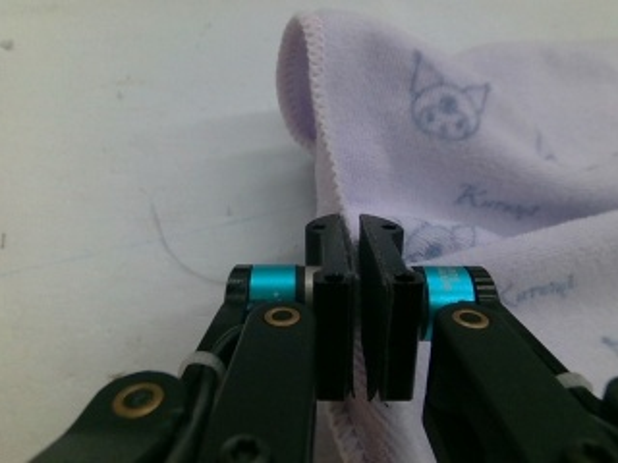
How far away does pixel <280, 118> sit from the point where this was shot in centimetres? A rough figure will do. Number only.
17

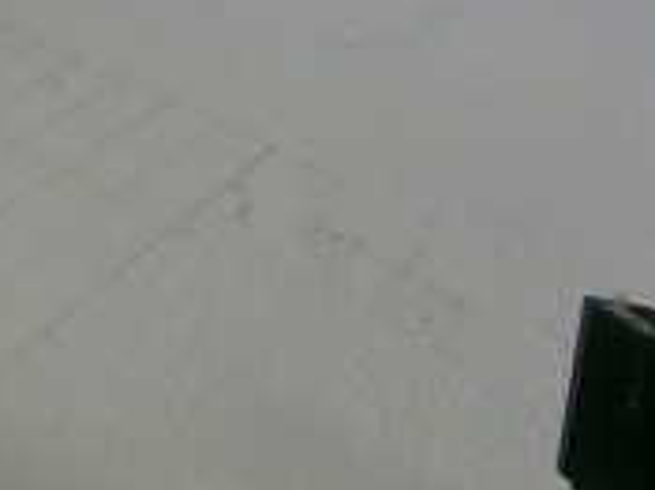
How far away does pixel <58, 428> sit from the point where this was shot in centimetres? A rough figure will do. Number only.
16

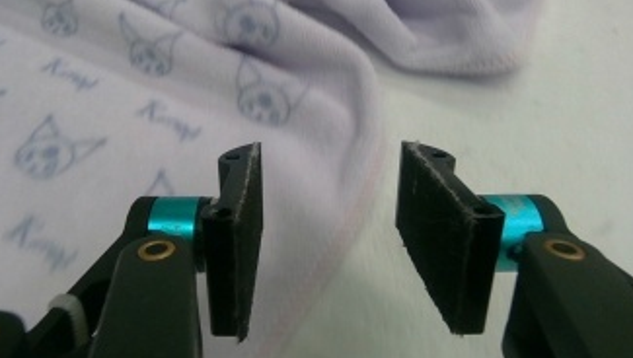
How far away does pixel <180, 30> sit from the point where this was shot in centimetres? A rough figure will do. Number only.
17

